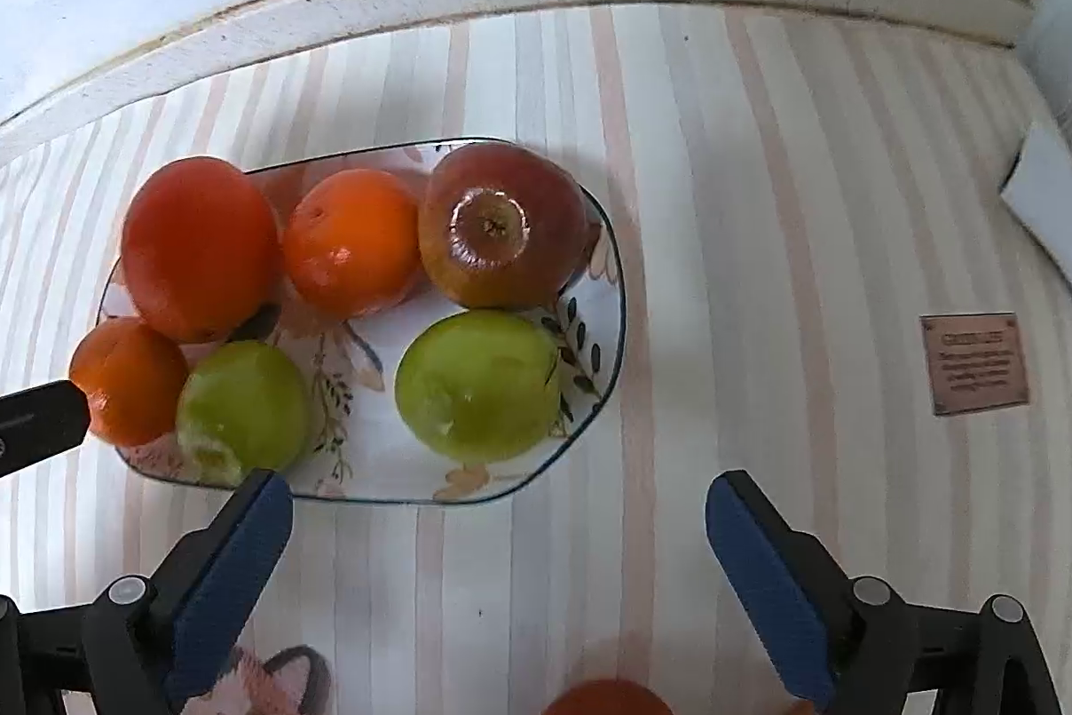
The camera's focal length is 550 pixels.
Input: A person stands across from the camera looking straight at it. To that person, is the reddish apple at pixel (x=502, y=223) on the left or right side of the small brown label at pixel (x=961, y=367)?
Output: right
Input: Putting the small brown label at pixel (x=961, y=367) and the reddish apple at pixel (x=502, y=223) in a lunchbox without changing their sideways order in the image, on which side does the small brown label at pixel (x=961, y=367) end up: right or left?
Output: right
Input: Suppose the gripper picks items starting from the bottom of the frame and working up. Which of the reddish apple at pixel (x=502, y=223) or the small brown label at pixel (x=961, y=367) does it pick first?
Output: the small brown label
